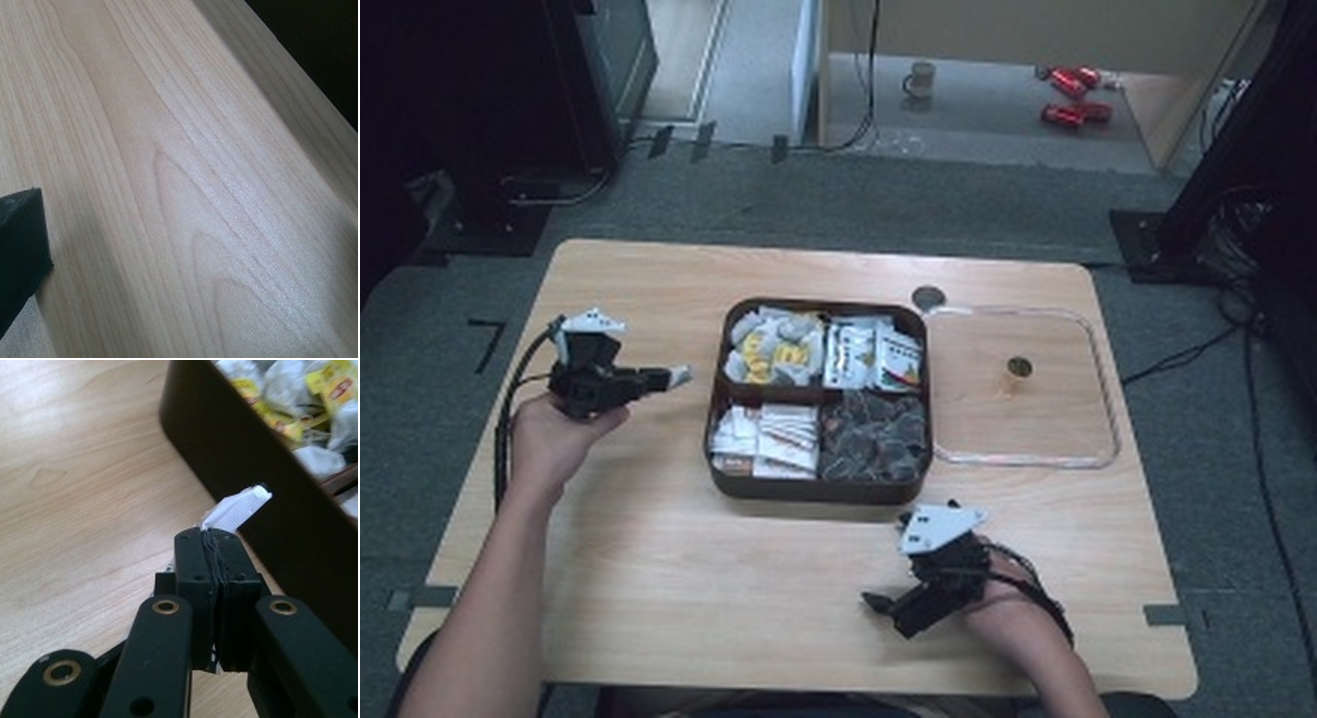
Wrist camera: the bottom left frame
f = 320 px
nearer the camera, the white packet near x=238, y=508 or the spot at pixel x=191, y=502: The white packet near x=238, y=508.
nearer the camera, the spot at pixel x=314, y=391 or the tray wall near x=276, y=517: The tray wall near x=276, y=517.
nearer the camera, the spot at pixel x=156, y=442 or the spot at pixel x=152, y=538: The spot at pixel x=152, y=538.
nearer the camera, the spot at pixel x=280, y=575 or the spot at pixel x=147, y=451: The spot at pixel x=280, y=575.
range to the spot at pixel x=242, y=463: 158 mm.
